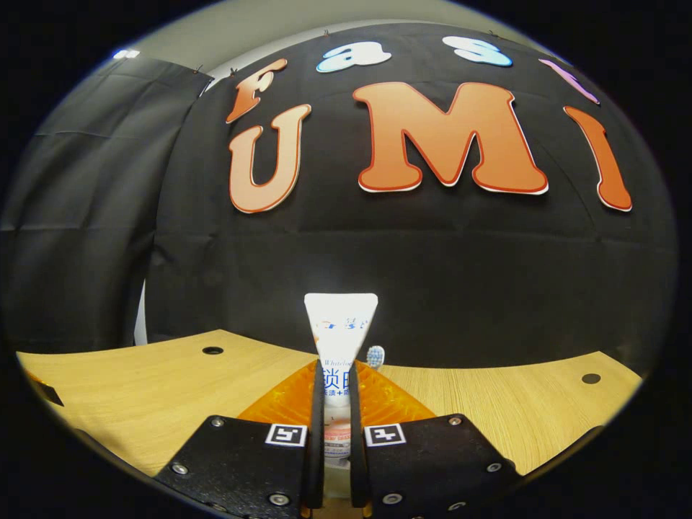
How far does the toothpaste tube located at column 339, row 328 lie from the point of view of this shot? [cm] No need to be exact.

14 centimeters

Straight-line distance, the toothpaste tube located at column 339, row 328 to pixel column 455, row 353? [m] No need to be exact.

0.40 meters

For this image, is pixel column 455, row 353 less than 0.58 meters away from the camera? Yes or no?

yes

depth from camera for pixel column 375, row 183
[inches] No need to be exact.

17 inches

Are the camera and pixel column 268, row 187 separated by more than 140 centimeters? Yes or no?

no

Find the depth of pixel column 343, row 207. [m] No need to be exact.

0.48 meters

